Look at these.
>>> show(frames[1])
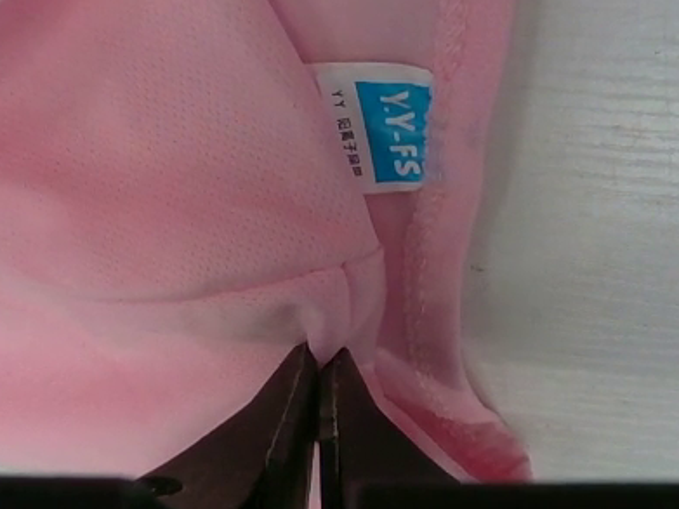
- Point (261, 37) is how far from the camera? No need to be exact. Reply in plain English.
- The depth of point (261, 37) is 12cm.
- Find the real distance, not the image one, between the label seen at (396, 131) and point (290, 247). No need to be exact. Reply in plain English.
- Measured point to point, the label seen at (396, 131) and point (290, 247) are 3cm apart.
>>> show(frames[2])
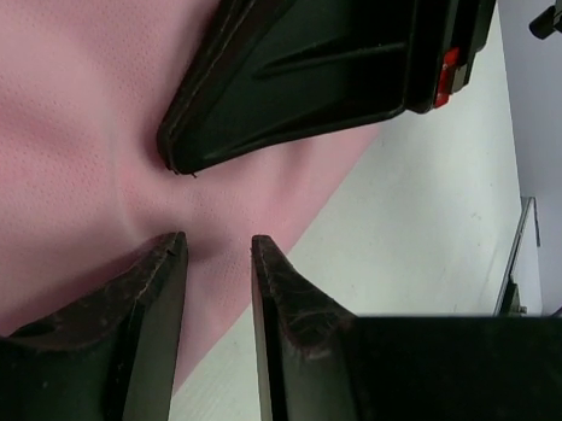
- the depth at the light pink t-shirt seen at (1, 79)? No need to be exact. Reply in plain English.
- Looking through the camera, the light pink t-shirt seen at (1, 79) is about 10cm away.
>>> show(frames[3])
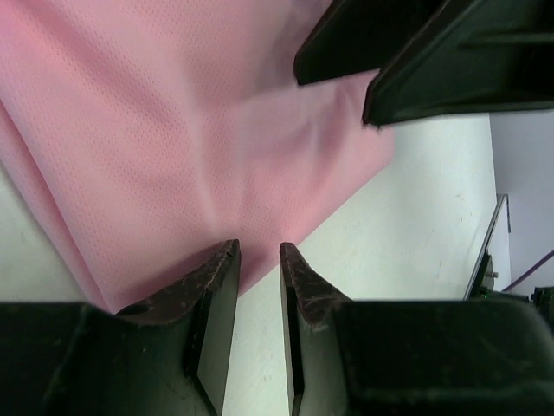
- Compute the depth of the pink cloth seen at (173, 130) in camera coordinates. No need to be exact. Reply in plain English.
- The camera is separated from the pink cloth seen at (173, 130) by 12cm.
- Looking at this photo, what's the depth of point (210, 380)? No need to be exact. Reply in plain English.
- In camera coordinates, point (210, 380) has a depth of 9cm.
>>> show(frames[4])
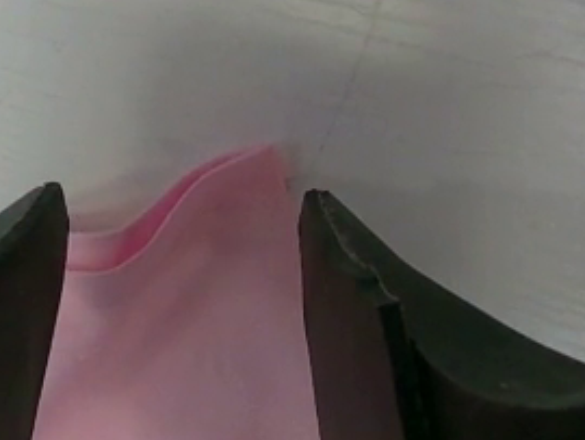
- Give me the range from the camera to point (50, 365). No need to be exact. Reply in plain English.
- Relative to the camera, point (50, 365) sits at a depth of 20cm.
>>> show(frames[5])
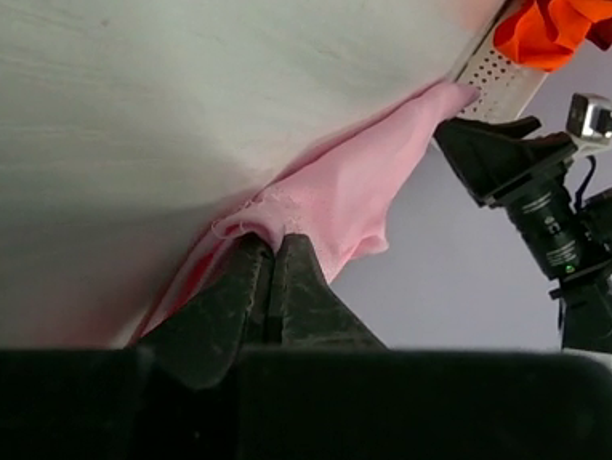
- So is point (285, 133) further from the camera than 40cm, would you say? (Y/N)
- N
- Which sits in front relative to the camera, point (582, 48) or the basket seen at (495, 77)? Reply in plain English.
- In this photo, of point (582, 48) and the basket seen at (495, 77), the one closer to the camera is the basket seen at (495, 77).
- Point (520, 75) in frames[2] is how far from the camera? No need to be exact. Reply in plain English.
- The scene depth at point (520, 75) in frames[2] is 66cm.
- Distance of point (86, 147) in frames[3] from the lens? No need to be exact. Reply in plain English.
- Looking through the camera, point (86, 147) in frames[3] is about 10cm away.
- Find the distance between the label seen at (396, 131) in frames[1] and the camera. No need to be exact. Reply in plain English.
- Measured from the camera, the label seen at (396, 131) in frames[1] is 13cm away.
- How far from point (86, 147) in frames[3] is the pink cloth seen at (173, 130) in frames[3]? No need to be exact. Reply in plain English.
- As the crow flies, the pink cloth seen at (173, 130) in frames[3] to point (86, 147) in frames[3] is 3cm.
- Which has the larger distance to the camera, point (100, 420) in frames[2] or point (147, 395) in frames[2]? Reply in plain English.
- Of point (100, 420) in frames[2] and point (147, 395) in frames[2], the one farther from the camera is point (147, 395) in frames[2].
